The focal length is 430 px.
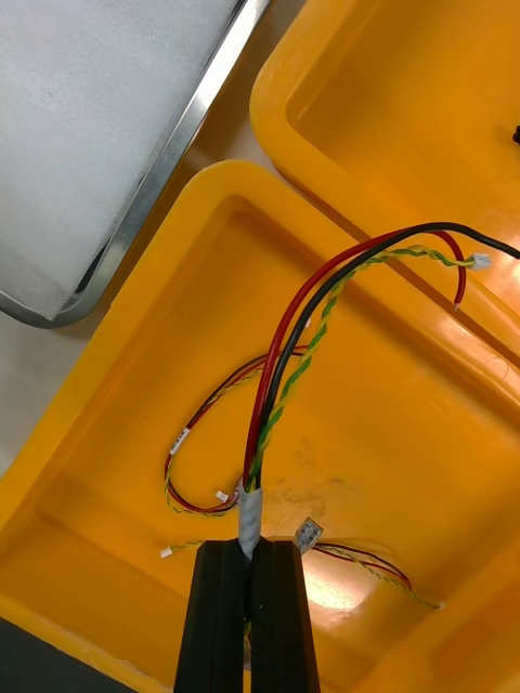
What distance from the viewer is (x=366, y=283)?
198 mm

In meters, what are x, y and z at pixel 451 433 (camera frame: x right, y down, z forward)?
(0.136, 0.059, 0.288)

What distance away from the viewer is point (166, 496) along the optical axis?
30.3 cm

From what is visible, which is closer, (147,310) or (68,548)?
(147,310)

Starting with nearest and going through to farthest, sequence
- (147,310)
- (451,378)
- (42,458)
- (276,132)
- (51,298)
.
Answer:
(276,132) → (147,310) → (42,458) → (51,298) → (451,378)

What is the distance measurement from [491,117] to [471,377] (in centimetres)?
14.4

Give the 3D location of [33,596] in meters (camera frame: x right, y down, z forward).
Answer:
(-0.138, 0.158, 0.268)

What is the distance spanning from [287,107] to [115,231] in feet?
0.401

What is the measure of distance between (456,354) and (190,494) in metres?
0.202

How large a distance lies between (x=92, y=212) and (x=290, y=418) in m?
0.178

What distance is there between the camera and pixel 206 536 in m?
0.315

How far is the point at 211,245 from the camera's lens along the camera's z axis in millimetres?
256

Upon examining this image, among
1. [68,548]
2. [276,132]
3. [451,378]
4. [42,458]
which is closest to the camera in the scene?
[276,132]

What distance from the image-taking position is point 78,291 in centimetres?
25.3

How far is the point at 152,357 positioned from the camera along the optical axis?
279 mm

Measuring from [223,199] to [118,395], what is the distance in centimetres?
15.8

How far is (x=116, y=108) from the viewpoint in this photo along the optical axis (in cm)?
23.3

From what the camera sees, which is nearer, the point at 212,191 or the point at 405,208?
the point at 212,191

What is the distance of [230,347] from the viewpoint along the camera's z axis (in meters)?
0.275

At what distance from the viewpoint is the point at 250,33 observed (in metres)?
0.208

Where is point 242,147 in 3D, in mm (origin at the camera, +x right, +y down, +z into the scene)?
(-5, -115, 246)

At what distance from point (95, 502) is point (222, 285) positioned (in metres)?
0.186

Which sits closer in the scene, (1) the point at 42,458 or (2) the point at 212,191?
(2) the point at 212,191
